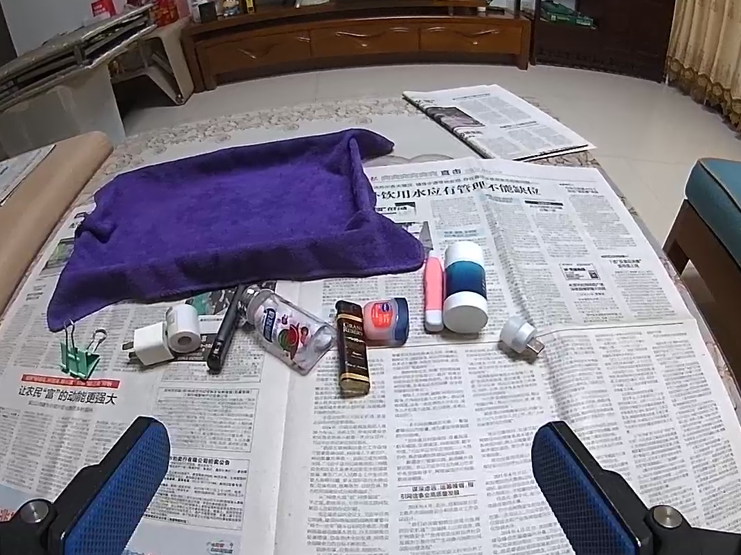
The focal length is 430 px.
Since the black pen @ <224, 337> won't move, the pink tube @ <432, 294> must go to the left in the image to meet it.
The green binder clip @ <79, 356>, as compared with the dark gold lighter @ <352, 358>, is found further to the left in the image.
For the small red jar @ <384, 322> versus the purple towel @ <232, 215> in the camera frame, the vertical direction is down.
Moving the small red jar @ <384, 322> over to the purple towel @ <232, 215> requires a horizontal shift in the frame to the left.
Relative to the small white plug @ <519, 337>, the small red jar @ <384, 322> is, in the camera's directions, 10.3 cm to the left, 1.2 cm up and 2.0 cm forward.
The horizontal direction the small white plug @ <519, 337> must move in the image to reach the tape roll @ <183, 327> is left.
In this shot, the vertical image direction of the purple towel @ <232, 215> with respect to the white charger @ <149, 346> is up.
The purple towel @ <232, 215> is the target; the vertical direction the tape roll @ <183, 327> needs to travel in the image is up.
